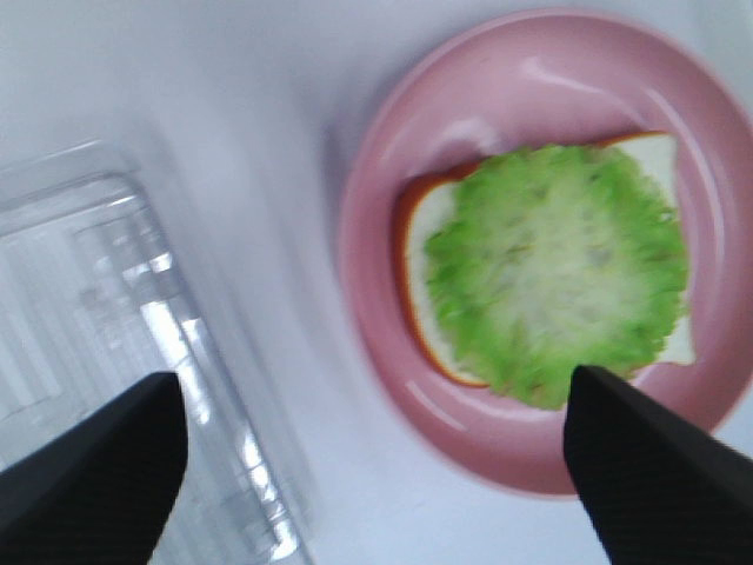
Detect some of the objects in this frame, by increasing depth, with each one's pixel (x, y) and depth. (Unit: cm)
1. clear plastic container: [95, 300]; 23.4 cm
2. bread slice: [427, 203]; 23.6 cm
3. green lettuce: [550, 260]; 24.6 cm
4. pink plate: [537, 78]; 25.8 cm

